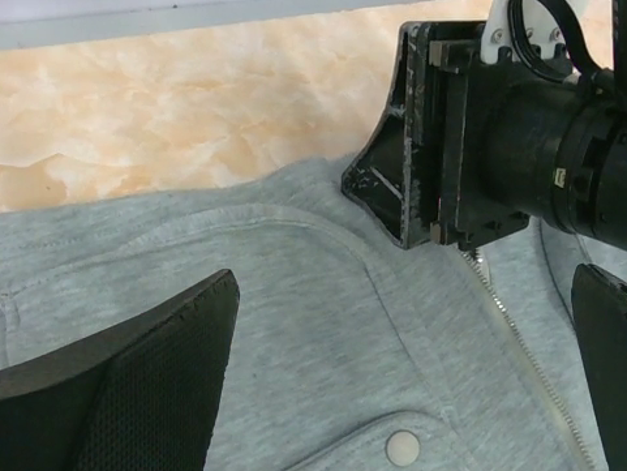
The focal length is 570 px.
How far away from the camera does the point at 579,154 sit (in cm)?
18.6

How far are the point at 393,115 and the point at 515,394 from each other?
0.159 meters

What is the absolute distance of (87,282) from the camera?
239 mm

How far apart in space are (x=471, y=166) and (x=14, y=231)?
0.184 metres

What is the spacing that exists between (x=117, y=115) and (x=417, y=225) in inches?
6.68

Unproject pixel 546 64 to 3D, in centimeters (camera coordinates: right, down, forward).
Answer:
(9.5, -7.0, 21.5)

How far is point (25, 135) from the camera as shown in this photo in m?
0.293

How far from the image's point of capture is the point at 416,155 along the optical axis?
23.5cm

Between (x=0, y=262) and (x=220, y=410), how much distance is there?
0.103 meters

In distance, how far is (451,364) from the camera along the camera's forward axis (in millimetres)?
289

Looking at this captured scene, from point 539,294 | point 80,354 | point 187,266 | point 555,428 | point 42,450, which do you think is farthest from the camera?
point 539,294

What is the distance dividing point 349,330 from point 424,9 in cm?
28.2

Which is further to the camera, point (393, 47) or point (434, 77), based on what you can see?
point (393, 47)

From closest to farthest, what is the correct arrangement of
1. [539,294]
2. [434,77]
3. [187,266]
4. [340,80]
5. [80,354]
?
[80,354] → [434,77] → [187,266] → [539,294] → [340,80]

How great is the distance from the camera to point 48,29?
33.6cm

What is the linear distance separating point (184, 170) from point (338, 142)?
0.093 metres

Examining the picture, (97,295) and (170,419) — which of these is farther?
(97,295)

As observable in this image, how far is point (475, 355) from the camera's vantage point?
11.57 inches

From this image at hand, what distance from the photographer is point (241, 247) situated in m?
0.272

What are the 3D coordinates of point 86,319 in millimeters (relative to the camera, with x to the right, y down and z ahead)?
(-84, 31, 232)

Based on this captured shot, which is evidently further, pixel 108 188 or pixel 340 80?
pixel 340 80

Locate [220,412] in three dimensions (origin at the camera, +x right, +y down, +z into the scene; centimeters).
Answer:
(-3.7, 7.4, 24.8)

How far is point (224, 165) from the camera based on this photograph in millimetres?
317
